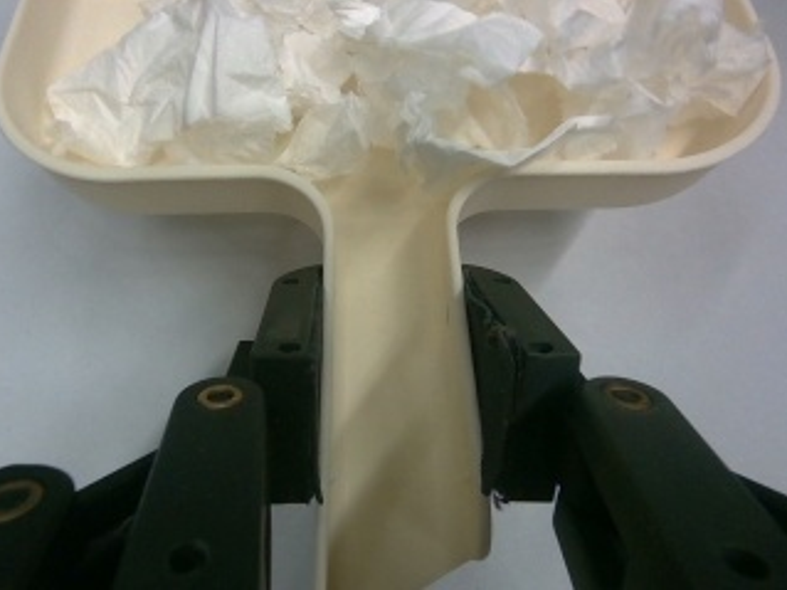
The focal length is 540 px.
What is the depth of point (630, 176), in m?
0.099
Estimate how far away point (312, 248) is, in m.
0.164
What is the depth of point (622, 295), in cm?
15.7
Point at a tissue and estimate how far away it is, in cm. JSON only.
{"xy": [294, 82], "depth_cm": 10.2}
